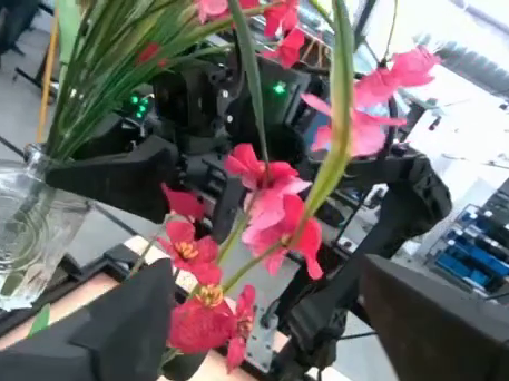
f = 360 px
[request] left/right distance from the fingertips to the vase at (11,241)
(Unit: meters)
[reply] 0.144 left
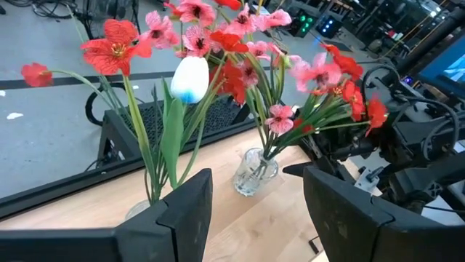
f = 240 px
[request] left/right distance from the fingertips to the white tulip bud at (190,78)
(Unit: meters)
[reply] 0.052 left
